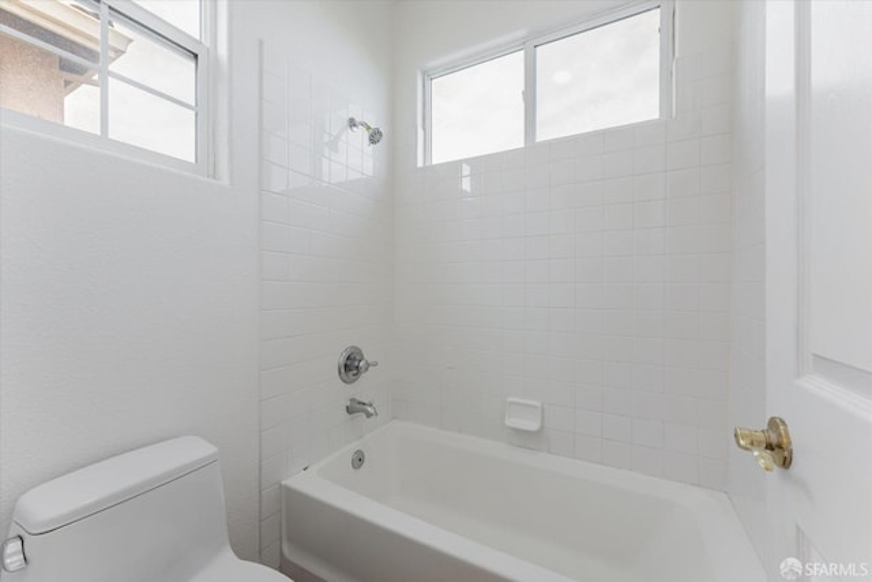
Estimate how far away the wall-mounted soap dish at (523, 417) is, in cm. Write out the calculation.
Endpoints: (504, 415), (543, 415)
True span ≈ 18.1 cm
Span in pixels = 543 - 504 = 39 px
Focal length ≈ 360 px
Depth = focal length * true span / span in pixels = 360 * 18.1 / 39 = 167.1 cm
